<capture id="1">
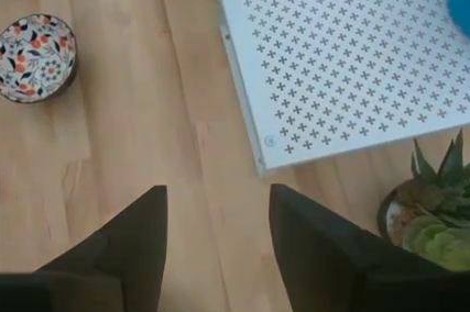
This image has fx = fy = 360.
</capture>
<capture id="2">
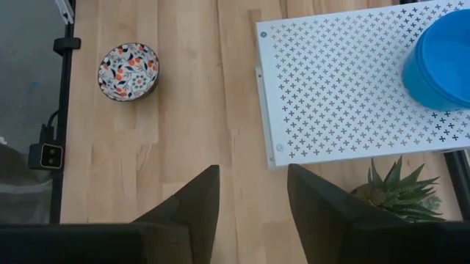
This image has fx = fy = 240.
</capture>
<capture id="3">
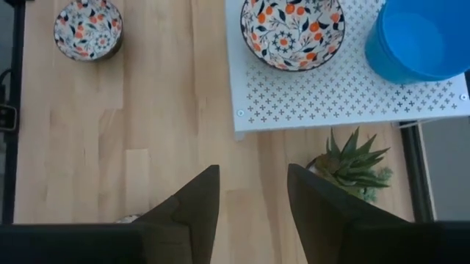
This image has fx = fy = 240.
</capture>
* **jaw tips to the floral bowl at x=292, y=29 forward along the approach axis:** 25.3 cm
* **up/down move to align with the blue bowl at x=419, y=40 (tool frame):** up: 6.2 cm
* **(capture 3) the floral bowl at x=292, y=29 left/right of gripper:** right
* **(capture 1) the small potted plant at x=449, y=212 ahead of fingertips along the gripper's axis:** 18.1 cm
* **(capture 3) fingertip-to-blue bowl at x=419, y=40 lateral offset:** right: 23.9 cm
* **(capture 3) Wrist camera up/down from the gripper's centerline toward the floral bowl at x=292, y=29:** up
